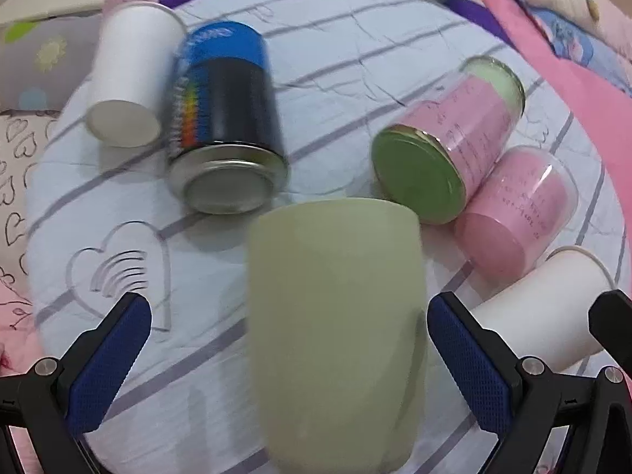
Across, is the blue-black can bigger than 3 centimeters?
yep
